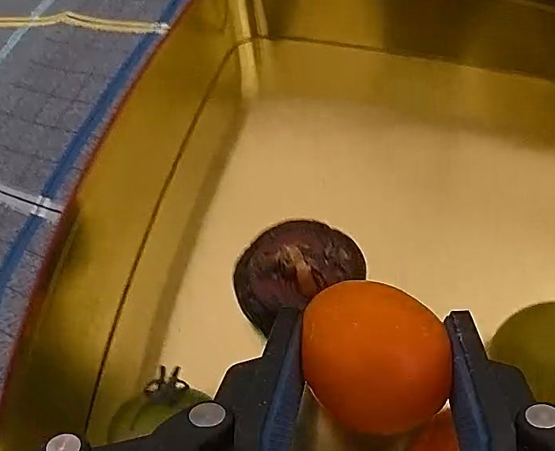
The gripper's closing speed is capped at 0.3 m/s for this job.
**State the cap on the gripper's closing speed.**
The gripper's closing speed is capped at 0.3 m/s.

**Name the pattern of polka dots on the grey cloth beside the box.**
The grey cloth doesn't have polka dots; it has a plaid pattern of crossing lines.

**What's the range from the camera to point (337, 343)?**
Looks like 0.105 m.

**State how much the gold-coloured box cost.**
The photo can't show what the gold-coloured box cost, so I can't tell.

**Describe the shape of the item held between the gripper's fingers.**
Round, slightly oval

